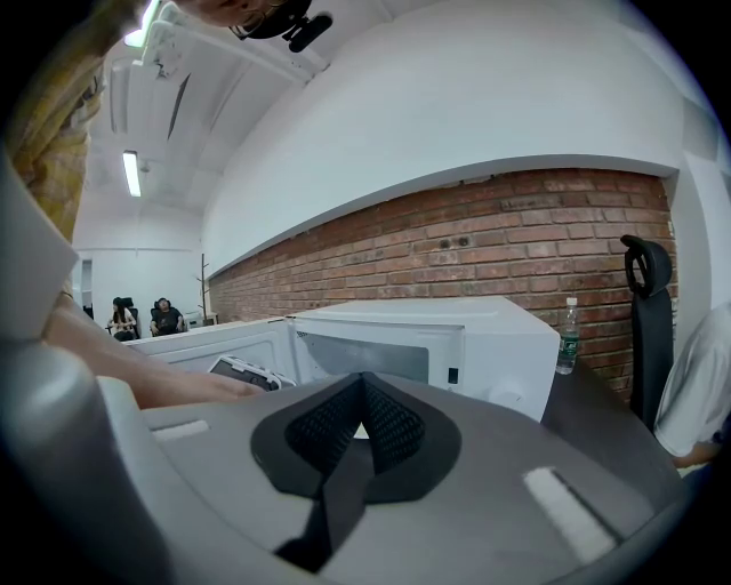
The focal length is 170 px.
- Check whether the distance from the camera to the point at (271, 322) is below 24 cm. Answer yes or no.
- No
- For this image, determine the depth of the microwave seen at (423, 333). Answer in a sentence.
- The photo places the microwave seen at (423, 333) at a depth of 20.5 cm.
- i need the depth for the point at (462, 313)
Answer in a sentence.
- From the viewpoint of this photo, the point at (462, 313) is 22.5 cm away.
